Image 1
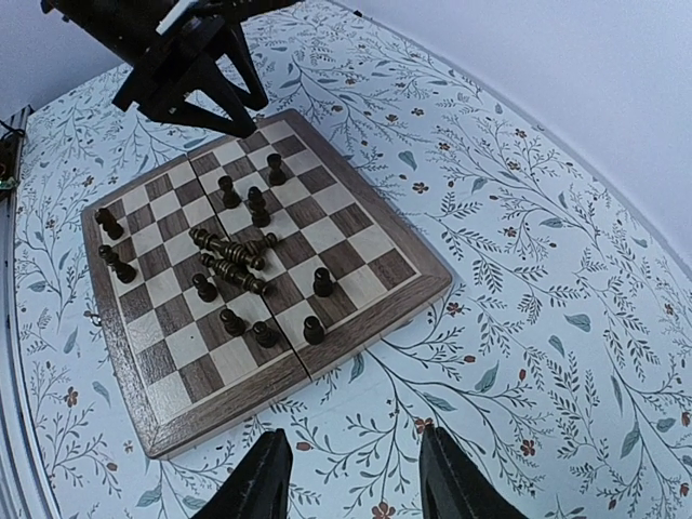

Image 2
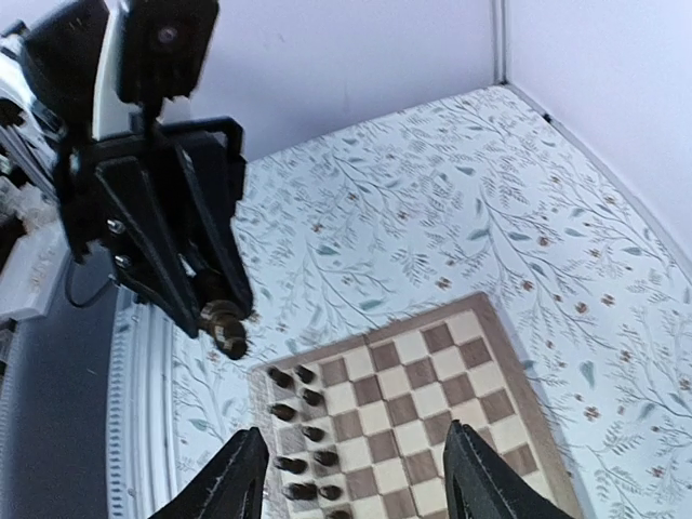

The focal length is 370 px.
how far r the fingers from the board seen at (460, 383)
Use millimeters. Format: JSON {"answer_mm": 282}
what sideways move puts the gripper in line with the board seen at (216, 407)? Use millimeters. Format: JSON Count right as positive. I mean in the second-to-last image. {"right_mm": -97}
